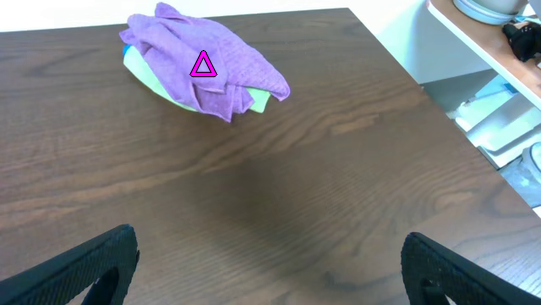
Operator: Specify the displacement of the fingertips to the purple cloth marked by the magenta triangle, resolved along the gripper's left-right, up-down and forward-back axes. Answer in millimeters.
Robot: left by 89 mm, up by 26 mm and forward by 311 mm
